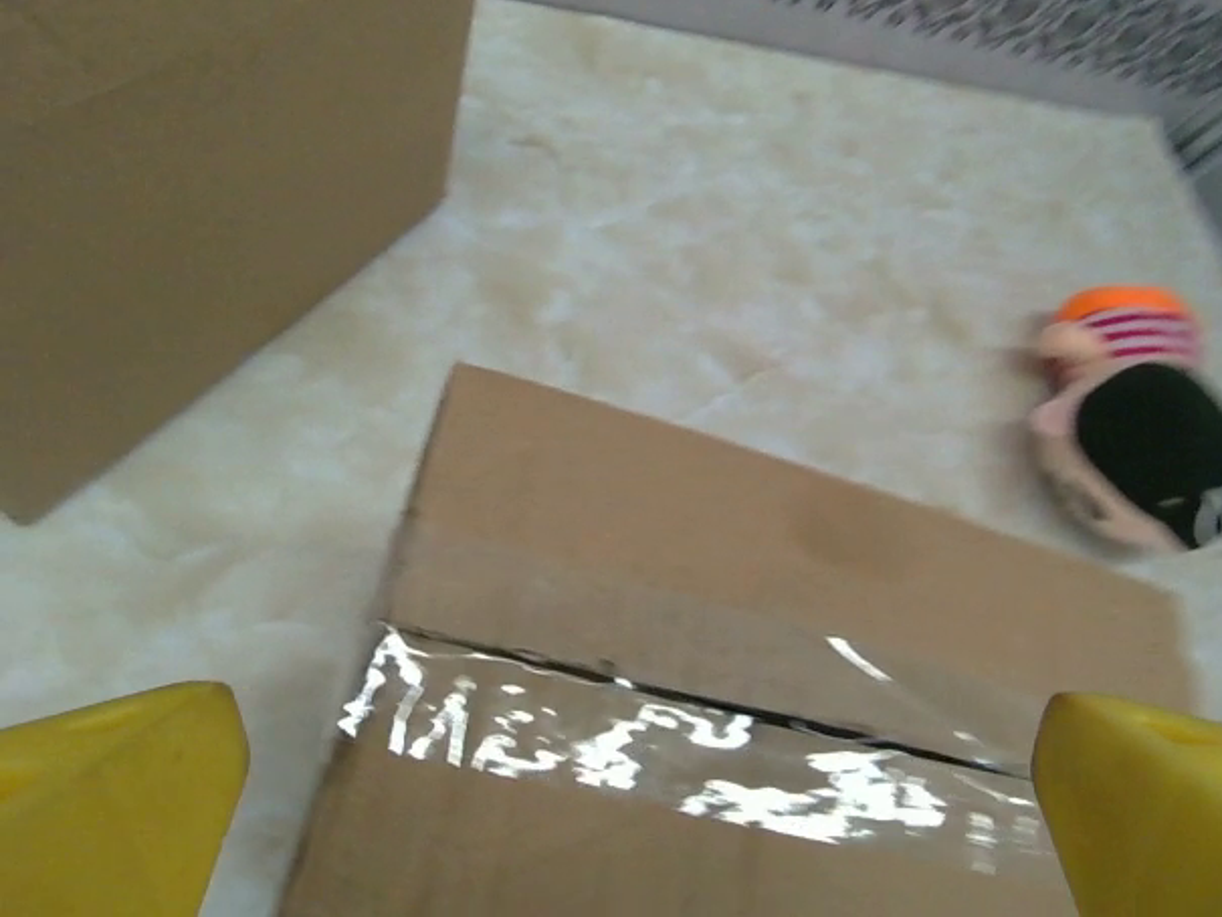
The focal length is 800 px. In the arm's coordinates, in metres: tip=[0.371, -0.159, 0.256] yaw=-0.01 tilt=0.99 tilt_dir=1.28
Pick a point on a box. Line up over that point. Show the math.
Box: at (227, 120)
Spot straight below the gripper: (493, 774)
Offset right in the picture ≈ -0.087 m
Offset up in the picture ≈ 0.170 m
Picture right, in the arm's axes = (cos(yaw), sin(yaw)) = (cos(-0.01), sin(-0.01)) = (1.000, -0.010)
Picture up, in the arm's axes = (-sin(yaw), cos(yaw)) = (0.010, 1.000)
Move = offset right · picture right + offset up · picture up = -0.087 · (1.000, -0.010) + 0.170 · (0.010, 1.000) = (-0.085, 0.171) m
Target = tip + move = (0.371, -0.159) + (-0.085, 0.171) = (0.286, 0.012) m
Distance to move = √((-0.085)² + 0.171²) = 0.191 m
Already lined up (within 0.02 m)? 0.191 ≥ 0.02, so no
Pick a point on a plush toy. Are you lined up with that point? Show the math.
Plush toy: at (1146, 457)
Spot straight below the gripper: (493, 774)
Offset right in the picture ≈ 0.347 m
Offset up in the picture ≈ 0.168 m
Picture right, in the arm's axes = (cos(yaw), sin(yaw)) = (cos(-0.01), sin(-0.01)) = (1.000, -0.010)
Picture up, in the arm's axes = (-sin(yaw), cos(yaw)) = (0.010, 1.000)
Move = offset right · picture right + offset up · picture up = 0.347 · (1.000, -0.010) + 0.168 · (0.010, 1.000) = (0.349, 0.165) m
Target = tip + move = (0.371, -0.159) + (0.349, 0.165) = (0.720, 0.006) m
Distance to move = √(0.349² + 0.165²) = 0.386 m
Lined up (within 0.02 m)? 0.386 ≥ 0.02, so no
